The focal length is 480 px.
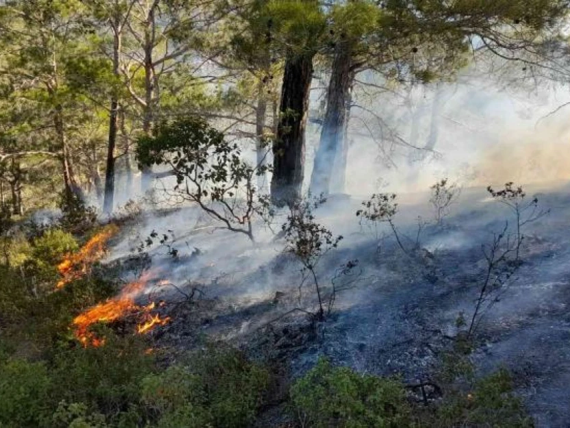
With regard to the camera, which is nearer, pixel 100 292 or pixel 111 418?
pixel 111 418

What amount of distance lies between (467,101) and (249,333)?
29795mm

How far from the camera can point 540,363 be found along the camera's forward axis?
186 inches

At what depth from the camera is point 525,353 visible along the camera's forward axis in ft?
16.1

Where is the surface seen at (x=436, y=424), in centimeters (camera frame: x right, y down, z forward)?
(111, 155, 366)

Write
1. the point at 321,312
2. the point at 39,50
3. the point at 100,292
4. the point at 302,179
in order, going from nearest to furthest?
the point at 321,312 < the point at 100,292 < the point at 302,179 < the point at 39,50

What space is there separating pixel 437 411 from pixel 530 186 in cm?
940

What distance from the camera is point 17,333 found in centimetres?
730

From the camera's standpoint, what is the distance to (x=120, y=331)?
7.18 meters

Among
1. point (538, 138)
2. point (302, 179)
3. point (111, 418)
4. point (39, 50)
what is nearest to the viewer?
point (111, 418)

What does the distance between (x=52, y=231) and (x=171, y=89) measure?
6.64m

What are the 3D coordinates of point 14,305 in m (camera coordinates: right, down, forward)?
(-4.66, 1.58, 8.02)

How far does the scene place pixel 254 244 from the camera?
928cm

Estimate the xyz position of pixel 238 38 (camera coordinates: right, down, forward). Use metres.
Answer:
(-1.02, -3.81, 10.48)

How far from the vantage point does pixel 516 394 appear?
4.32 metres

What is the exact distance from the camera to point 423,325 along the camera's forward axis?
570cm

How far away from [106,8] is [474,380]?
1389 cm

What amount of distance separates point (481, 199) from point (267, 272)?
5357 millimetres

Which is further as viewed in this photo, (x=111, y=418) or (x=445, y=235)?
(x=445, y=235)

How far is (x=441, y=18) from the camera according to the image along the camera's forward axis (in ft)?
32.3

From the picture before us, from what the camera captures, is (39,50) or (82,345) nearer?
(82,345)

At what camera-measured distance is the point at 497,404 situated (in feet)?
11.6

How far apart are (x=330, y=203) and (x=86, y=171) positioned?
1692cm
